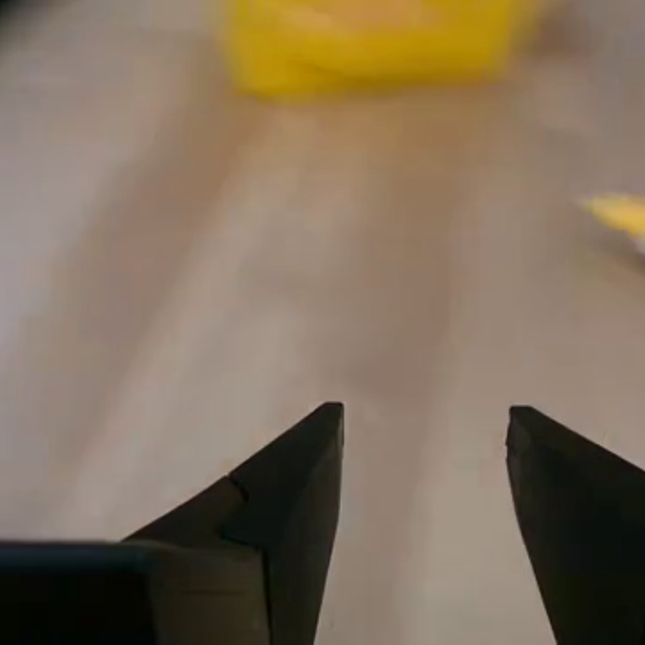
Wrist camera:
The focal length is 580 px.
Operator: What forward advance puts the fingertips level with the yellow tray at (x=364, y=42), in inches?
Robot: Approximately 7.3 inches
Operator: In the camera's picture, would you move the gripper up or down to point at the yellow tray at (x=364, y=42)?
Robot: Up
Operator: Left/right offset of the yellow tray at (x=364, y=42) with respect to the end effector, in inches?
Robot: Left: 0.5 inches
